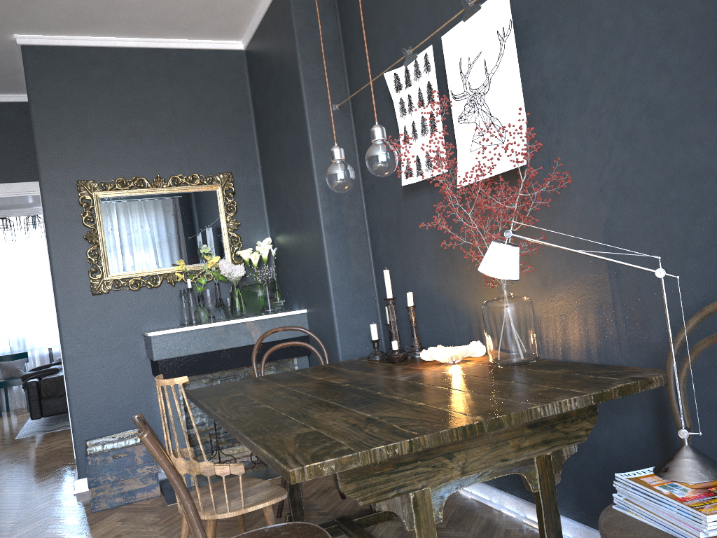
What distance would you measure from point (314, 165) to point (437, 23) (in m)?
1.15

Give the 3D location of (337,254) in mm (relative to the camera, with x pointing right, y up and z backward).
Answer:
(-122, 143, -3667)

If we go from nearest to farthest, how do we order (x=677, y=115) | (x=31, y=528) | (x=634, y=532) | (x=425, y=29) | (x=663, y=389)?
(x=634, y=532) → (x=677, y=115) → (x=663, y=389) → (x=425, y=29) → (x=31, y=528)

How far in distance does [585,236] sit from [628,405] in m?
0.58

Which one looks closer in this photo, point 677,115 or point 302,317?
point 677,115

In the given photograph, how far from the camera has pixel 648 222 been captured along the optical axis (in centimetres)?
189

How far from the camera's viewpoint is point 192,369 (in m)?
3.80

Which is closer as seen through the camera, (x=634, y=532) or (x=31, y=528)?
(x=634, y=532)

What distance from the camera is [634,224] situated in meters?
1.94

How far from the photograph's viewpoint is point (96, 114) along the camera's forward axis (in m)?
4.23

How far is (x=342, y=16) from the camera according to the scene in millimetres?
3719

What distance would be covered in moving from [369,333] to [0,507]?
2.59 meters

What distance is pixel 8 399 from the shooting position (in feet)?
28.7

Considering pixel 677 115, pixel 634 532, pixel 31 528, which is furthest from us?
pixel 31 528

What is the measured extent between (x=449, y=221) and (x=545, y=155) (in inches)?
28.1

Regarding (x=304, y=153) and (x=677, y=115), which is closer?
(x=677, y=115)

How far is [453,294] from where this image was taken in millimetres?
2965

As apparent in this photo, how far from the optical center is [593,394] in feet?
5.16

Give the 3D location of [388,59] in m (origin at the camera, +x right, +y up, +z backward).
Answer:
(0.16, 1.15, -3.27)

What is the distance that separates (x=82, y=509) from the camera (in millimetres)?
3634

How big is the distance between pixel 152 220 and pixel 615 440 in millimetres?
3316

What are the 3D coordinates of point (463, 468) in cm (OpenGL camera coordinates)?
(27, -49, -161)

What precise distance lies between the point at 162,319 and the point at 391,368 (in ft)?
7.66
